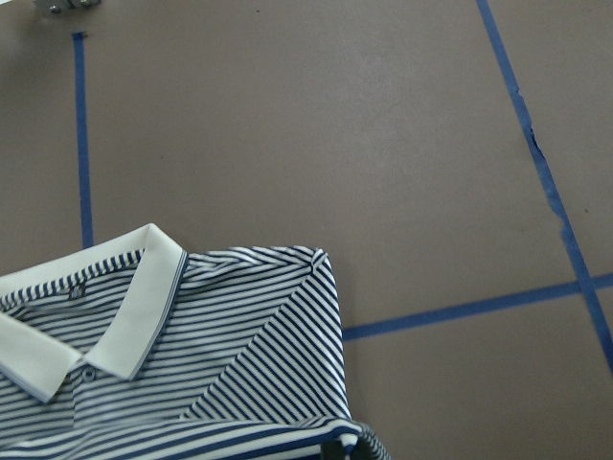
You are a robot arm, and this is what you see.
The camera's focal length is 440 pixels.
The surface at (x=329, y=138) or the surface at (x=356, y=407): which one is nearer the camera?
the surface at (x=356, y=407)
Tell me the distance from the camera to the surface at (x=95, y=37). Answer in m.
roughly 0.451 m
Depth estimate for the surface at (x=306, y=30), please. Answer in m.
roughly 0.435 m
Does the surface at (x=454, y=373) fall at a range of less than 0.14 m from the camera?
no
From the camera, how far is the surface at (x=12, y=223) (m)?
roughly 0.401 m
